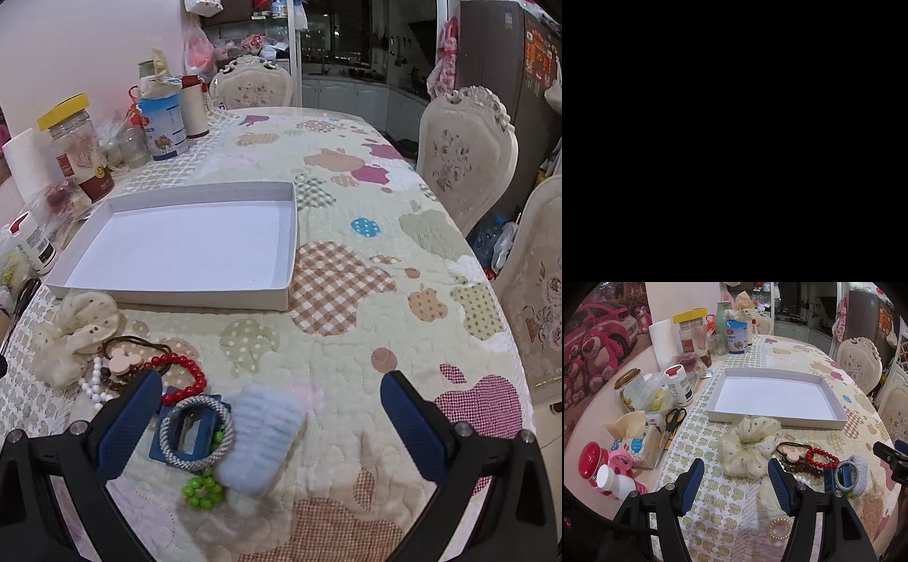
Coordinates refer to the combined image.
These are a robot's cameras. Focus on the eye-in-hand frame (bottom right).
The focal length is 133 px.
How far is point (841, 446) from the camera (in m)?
0.229
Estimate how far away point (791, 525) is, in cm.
15.3
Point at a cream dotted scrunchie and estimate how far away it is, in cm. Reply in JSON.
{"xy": [749, 444], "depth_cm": 23.3}
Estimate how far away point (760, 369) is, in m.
0.390
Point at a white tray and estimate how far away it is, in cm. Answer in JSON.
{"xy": [775, 394], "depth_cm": 34.5}
